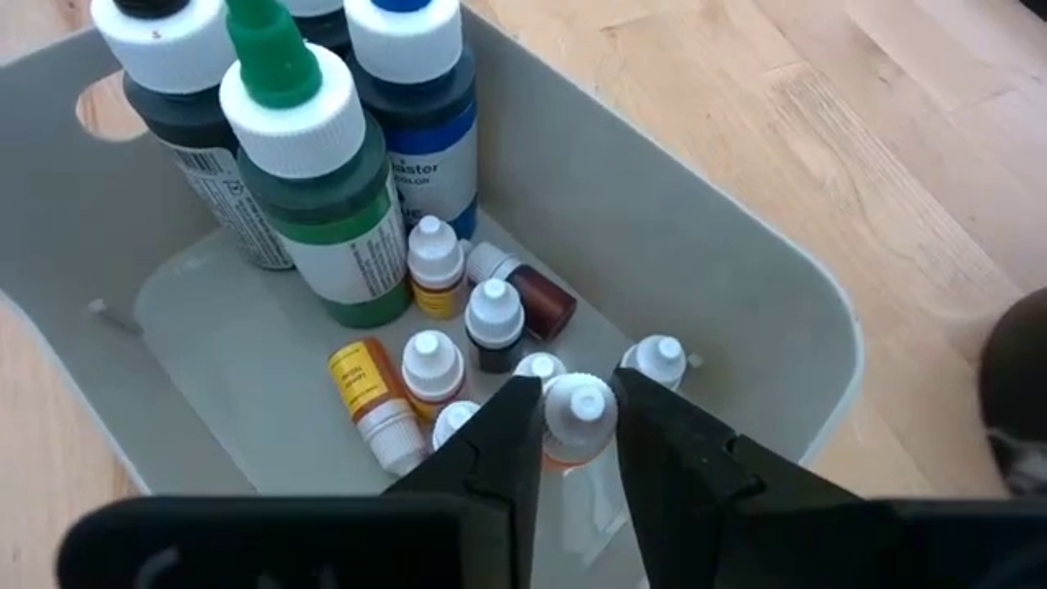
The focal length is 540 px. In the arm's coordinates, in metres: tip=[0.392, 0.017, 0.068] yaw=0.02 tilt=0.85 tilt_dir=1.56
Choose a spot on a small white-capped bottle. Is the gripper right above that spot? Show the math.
Small white-capped bottle: pixel (576, 408)
Going straight down, the gripper lands at: (578, 384)
Gap right in the picture ≈ -0.002 m
Gap up in the picture ≈ -0.007 m
Picture right, in the arm's axes = (cos(yaw), sin(yaw)) = (cos(0.02), sin(0.02)) = (1.000, 0.020)
Picture up, in the arm's axes = (-sin(yaw), cos(yaw)) = (-0.020, 1.000)
Move = gap right × picture right + gap up × picture up = -0.002 × (1.000, 0.020) + (-0.007) × (-0.020, 1.000) = (-0.002, -0.007) m
Target = tip + move = (0.392, 0.017) + (-0.002, -0.007) = (0.390, 0.010) m
Distance to move = √((-0.002)² + (-0.007)²) = 0.007 m
Lined up (within 0.02 m)? 0.007 < 0.02, so yes
